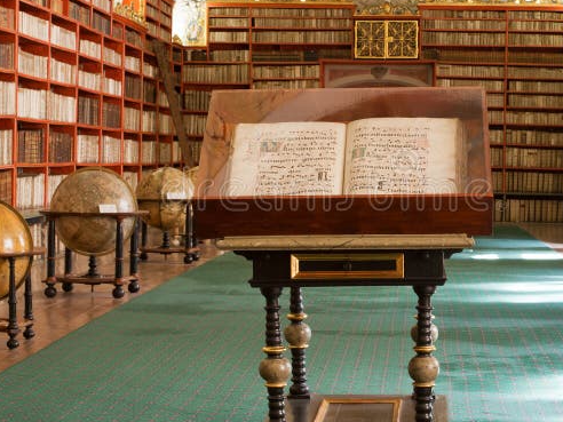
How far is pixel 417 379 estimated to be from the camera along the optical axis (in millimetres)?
4005

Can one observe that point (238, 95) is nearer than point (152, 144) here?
Yes

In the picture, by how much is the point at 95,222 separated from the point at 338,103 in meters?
5.93

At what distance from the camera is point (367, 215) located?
3.87 metres

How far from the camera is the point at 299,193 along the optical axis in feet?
12.9

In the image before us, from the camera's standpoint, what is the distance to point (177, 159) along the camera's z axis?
71.3 feet

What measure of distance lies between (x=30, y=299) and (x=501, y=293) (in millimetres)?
4927

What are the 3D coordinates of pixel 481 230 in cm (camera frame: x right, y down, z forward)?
(79, 8, 385)

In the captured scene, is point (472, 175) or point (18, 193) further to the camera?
point (18, 193)

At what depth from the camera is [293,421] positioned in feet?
15.1

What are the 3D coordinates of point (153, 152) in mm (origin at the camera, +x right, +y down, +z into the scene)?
(-2586, -1188, 20108)

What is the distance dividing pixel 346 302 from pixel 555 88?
45.8ft

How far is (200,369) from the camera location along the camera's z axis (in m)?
6.48

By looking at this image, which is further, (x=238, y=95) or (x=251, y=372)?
(x=251, y=372)

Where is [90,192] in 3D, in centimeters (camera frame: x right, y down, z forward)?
(-187, -18, 976)

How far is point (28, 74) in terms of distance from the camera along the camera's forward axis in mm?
13019

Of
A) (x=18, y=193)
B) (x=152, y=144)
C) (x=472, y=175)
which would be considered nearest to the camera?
(x=472, y=175)

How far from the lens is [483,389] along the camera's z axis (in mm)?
5857

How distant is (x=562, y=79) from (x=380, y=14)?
436 centimetres

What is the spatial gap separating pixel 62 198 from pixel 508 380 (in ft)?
17.3

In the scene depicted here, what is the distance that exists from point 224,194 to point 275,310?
57 cm

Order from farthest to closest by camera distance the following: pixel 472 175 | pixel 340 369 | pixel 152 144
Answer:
pixel 152 144
pixel 340 369
pixel 472 175

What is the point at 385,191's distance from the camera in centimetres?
386
